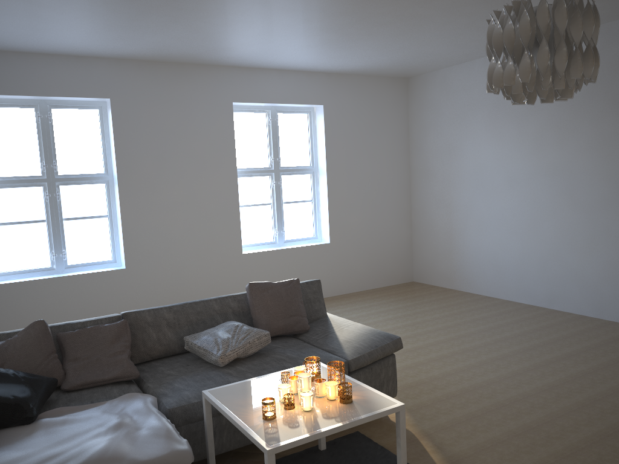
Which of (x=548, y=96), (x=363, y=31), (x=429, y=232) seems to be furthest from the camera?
(x=429, y=232)

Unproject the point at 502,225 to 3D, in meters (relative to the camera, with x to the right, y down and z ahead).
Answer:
(2.21, -0.18, 6.15)

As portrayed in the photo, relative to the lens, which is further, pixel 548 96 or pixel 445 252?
pixel 445 252

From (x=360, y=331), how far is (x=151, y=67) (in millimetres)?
3654

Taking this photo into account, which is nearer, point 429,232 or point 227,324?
point 227,324

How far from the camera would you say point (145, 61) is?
215 inches

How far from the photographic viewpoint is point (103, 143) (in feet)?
18.1

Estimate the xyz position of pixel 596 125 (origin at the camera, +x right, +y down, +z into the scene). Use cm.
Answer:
(273, -109, 510)

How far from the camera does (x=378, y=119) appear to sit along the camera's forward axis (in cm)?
704

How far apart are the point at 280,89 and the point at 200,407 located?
14.5ft

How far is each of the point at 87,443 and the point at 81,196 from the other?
3756 millimetres

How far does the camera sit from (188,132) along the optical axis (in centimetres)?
575

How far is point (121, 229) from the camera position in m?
5.49

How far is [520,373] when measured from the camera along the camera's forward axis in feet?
13.0

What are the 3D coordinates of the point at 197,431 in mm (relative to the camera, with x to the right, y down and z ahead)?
(-570, 973, 2727)

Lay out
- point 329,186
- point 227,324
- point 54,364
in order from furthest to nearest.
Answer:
point 329,186 > point 227,324 > point 54,364

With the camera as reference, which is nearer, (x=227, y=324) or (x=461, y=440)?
(x=461, y=440)

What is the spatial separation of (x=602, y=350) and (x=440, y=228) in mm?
2932

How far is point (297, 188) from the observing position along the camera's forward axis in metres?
6.77

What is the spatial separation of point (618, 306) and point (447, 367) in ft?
6.94

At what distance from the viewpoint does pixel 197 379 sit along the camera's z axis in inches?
117

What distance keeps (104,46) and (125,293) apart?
2.40 metres

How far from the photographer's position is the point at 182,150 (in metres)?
5.73
